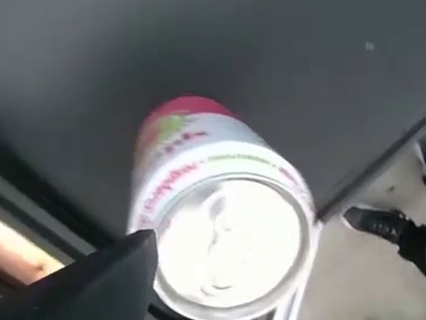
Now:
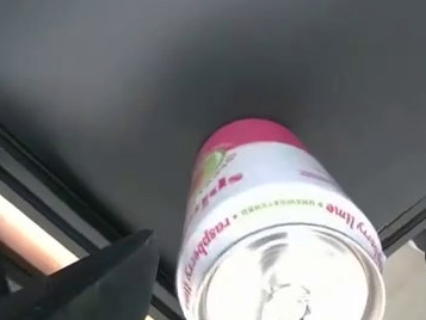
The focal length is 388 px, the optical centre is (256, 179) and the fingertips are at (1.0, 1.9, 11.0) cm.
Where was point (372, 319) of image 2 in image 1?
[304, 261]
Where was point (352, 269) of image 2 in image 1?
[287, 214]
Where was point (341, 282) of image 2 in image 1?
[278, 226]
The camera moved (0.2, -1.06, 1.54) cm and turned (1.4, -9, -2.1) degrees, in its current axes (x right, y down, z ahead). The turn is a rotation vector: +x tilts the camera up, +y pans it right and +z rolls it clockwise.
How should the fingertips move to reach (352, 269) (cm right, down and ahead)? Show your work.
Match in image 1: (287, 214)
Lens distortion: small
With the camera's turn undone = (287, 214) rotated by (-1.4, 9, 2.1) degrees = (348, 227)
Shift in y = 227 - 269 = -42 px
Pixels from centre = 227 - 179 = 48 px
Depth = (focal length * move down - pixels from centre * move ahead) / shift = (388 * (-1.06) - 48 * 1.54) / (-42) = (-411.28 - 73.92) / (-42) = -485.2 / (-42) = 11.6 cm
Right of the camera = (x - centre x) * depth / focal length = (352 - 256) * 11.6 / 388 = 2.9 cm
Down from the camera = (y - centre y) * depth / focal length = (269 - 179) * 11.6 / 388 = 2.7 cm
From the fingertips = (right, down, depth) - fingertips = (2.9, 2.7, 11.6) - (1.0, 1.9, 11.0) = (1.9, 0.8, 0.6) cm
Would the fingertips close on that exact spot? yes
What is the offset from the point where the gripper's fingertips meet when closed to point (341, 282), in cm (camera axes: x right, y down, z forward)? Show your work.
Match in image 1: (278, 226)
Lens distortion: small
With the camera's turn undone = (278, 226) rotated by (-1.4, 9, 2.1) degrees = (338, 239)
Shift in y = 239 - 282 = -43 px
Pixels from centre = 239 - 179 = 60 px
Depth = (focal length * move down - pixels from centre * move ahead) / shift = (388 * (-1.06) - 60 * 1.54) / (-43) = (-411.28 - 92.4) / (-43) = -503.68 / (-43) = 11.7 cm
Right of the camera = (x - centre x) * depth / focal length = (341 - 256) * 11.7 / 388 = 2.6 cm
Down from the camera = (y - centre y) * depth / focal length = (282 - 179) * 11.7 / 388 = 3.1 cm
From the fingertips = (right, down, depth) - fingertips = (2.6, 3.1, 11.7) - (1.0, 1.9, 11.0) = (1.6, 1.2, 0.7) cm
Would the fingertips close on that exact spot? maybe
